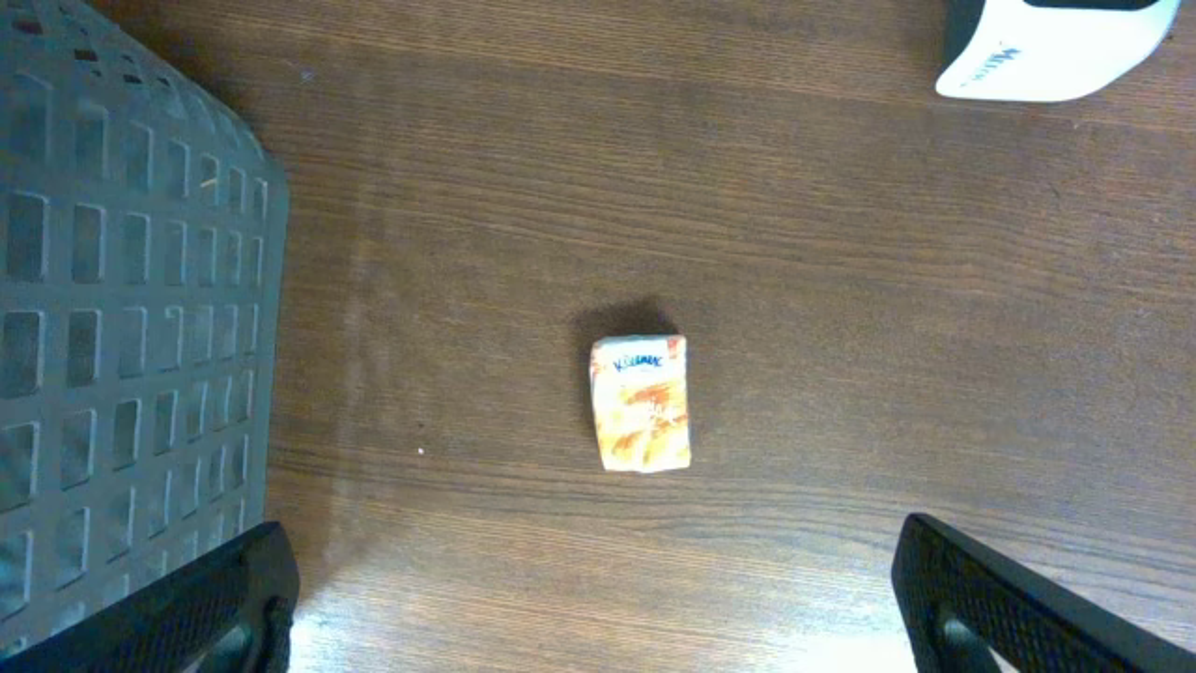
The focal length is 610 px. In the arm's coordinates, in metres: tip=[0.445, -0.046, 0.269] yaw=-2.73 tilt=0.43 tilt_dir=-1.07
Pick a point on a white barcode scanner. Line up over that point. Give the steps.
White barcode scanner: at (1036, 49)
Where the gripper would land: (614, 386)
Error right in the picture ≈ 0.212 m
Error up in the picture ≈ 0.177 m
Picture right, in the arm's axes = (cos(yaw), sin(yaw)) = (cos(-2.73), sin(-2.73)) = (-0.916, -0.400)
Picture up, in the arm's axes = (-sin(yaw), cos(yaw)) = (0.400, -0.916)
Move = error right × picture right + error up × picture up = 0.212 × (-0.916, -0.400) + 0.177 × (0.400, -0.916) = (-0.123, -0.247) m
Target = tip + move = (0.445, -0.046) + (-0.123, -0.247) = (0.322, -0.293) m
Length of the move = √((-0.123)² + (-0.247)²) = 0.276 m
Lined up already (within 0.02 m)? 0.276 ≥ 0.02, so no
